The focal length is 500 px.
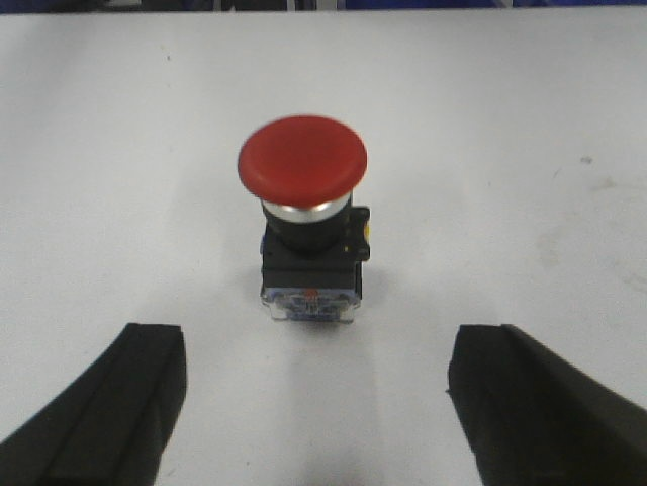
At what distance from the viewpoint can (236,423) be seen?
169mm

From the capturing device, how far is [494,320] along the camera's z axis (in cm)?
19.3

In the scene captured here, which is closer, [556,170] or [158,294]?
[158,294]

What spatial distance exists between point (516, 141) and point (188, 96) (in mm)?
182

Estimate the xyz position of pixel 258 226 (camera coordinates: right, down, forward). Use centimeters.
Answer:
(-2.8, -0.1, 22.4)

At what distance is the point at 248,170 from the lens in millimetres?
139

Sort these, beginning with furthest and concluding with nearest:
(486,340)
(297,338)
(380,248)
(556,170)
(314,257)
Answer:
(556,170), (380,248), (297,338), (314,257), (486,340)

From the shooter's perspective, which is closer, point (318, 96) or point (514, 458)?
point (514, 458)

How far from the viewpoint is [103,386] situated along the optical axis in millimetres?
89

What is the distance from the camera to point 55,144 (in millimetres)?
266

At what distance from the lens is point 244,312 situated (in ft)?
0.643

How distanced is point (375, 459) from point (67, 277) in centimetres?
14.2

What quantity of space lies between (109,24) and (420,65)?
0.220 metres

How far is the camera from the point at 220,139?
26.3cm

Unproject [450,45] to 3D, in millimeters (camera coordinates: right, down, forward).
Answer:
(83, -118, 323)

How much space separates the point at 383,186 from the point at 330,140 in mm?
97

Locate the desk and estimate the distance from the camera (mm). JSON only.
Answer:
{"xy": [526, 122], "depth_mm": 266}

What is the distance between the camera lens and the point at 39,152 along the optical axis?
0.860 ft
